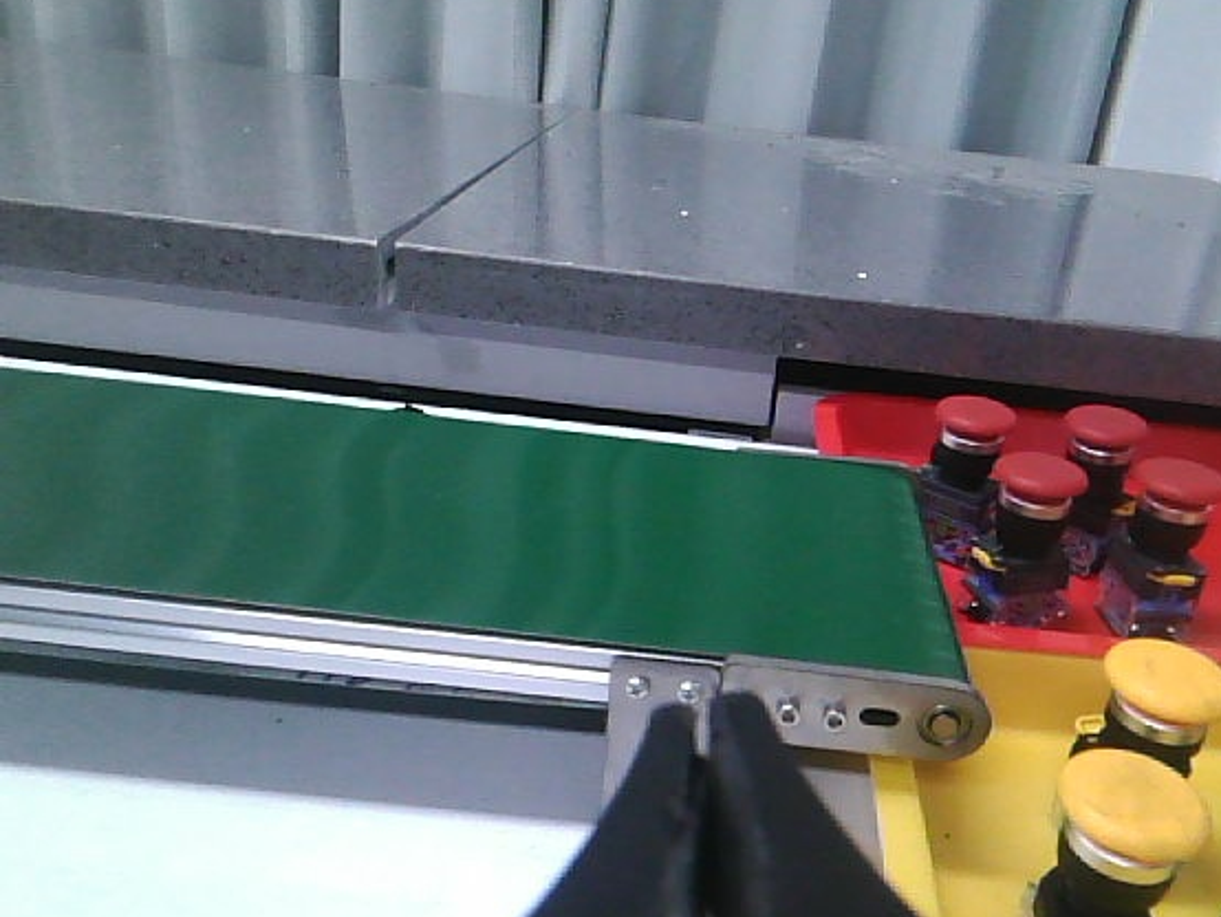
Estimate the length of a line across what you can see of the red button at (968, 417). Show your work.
True span ≈ 3.5 cm
Endpoints: (937, 417), (1014, 417)
Span in pixels = 1014 - 937 = 77 px
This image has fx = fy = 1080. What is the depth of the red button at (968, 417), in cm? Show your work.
Depth = focal length × true span / span in pixels = 1080 × 3.5 / 77 = 49.1 cm
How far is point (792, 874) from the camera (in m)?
0.079
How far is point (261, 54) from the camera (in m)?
1.197
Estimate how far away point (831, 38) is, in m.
1.176
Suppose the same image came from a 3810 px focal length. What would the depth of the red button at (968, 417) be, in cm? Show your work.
Depth = focal length × true span / span in pixels = 3810 × 3.5 / 77 = 173.2 cm
